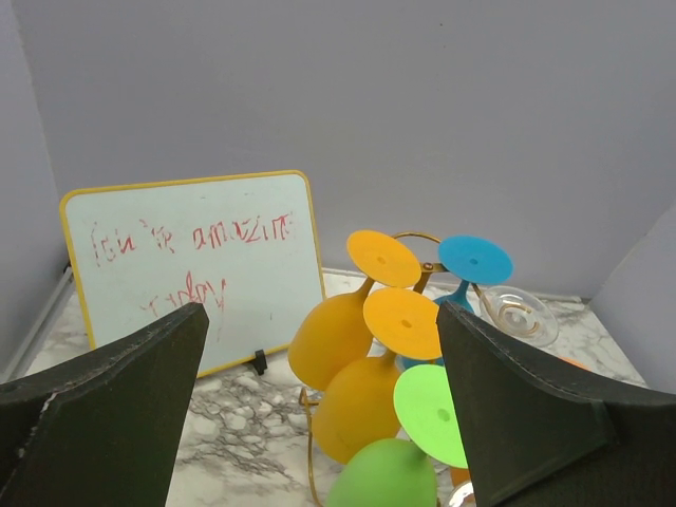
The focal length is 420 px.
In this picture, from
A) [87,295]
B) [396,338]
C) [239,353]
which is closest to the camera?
[396,338]

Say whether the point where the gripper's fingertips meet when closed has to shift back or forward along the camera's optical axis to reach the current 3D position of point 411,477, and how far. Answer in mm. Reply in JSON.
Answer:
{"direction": "forward", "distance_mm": 151}

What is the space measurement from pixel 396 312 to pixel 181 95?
19.90 inches

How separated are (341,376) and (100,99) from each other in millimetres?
560

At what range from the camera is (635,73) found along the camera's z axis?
2.196ft

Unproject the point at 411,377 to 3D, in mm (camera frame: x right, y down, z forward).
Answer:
(48, 83, 287)

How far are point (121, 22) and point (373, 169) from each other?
43.4 cm

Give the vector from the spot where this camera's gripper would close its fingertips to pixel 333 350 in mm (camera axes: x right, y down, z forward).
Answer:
(-2, 73, 269)

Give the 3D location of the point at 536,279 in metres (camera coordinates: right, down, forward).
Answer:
(0.462, 0.049, 0.979)

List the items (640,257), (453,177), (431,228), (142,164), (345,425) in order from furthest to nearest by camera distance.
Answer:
(640,257)
(431,228)
(453,177)
(142,164)
(345,425)

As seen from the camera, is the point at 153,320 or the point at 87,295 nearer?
the point at 87,295

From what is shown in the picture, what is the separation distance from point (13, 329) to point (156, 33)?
0.48 metres

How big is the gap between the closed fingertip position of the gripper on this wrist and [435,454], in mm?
150

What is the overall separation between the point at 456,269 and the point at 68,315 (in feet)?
1.98

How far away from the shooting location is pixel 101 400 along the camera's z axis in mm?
83

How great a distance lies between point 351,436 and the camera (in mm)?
366

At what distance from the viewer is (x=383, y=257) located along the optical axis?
0.39 metres

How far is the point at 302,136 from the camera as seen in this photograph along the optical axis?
0.69m

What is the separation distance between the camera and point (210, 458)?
0.53m

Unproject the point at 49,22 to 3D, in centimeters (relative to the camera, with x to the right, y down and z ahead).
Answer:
(-39.3, -31.7, 55.1)

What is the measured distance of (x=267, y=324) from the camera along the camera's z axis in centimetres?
65.1

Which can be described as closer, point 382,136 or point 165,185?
point 165,185

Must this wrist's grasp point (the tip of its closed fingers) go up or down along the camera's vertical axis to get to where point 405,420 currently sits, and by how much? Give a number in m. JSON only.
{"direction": "down", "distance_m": 0.082}

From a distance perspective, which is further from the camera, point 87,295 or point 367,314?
point 87,295

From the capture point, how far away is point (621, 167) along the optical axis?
2.597 feet

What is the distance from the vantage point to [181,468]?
516 mm

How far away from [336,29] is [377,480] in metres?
0.57
